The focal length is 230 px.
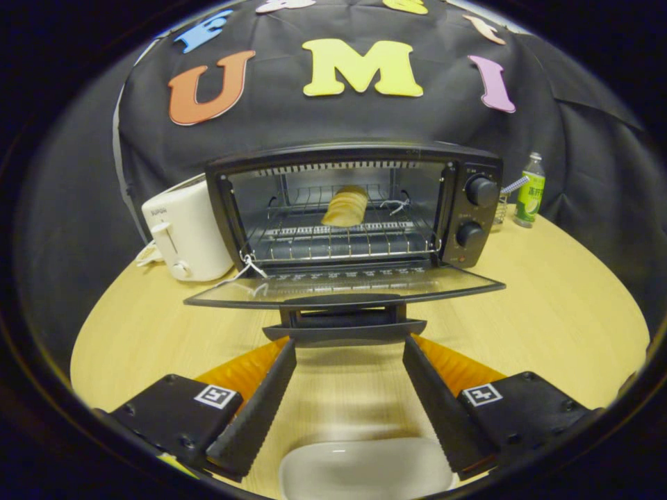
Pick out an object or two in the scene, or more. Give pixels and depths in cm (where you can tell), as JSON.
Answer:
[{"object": "green bottle", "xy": [530, 191], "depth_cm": 34.4}, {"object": "tabletop", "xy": [560, 312]}, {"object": "toaster oven", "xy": [351, 208]}, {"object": "lowered door", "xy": [344, 285]}, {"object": "white toaster", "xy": [186, 232], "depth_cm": 25.8}, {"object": "white dish", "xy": [365, 469]}]

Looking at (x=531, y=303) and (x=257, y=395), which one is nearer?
(x=257, y=395)

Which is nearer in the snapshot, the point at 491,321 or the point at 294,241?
the point at 491,321

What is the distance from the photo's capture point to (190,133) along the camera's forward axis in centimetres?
49.7

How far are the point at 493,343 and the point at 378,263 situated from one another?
0.184 metres

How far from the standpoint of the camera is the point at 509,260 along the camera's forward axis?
29.7cm

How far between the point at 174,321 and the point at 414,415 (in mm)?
323

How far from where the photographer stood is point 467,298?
244mm

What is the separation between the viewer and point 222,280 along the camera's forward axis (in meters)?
0.313

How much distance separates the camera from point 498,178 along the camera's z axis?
0.193 m

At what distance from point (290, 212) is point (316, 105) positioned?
0.378m

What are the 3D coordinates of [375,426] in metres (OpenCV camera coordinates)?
(0.031, 0.165, 0.128)

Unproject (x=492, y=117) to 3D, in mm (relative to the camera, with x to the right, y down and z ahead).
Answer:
(506, -516, 477)

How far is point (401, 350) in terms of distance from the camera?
0.198 meters

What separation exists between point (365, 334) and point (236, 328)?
0.182 metres

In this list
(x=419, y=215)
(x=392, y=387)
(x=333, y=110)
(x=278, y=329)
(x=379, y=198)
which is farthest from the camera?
(x=333, y=110)

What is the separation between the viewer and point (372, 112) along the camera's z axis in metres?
0.510

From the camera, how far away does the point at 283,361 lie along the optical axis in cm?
11.4
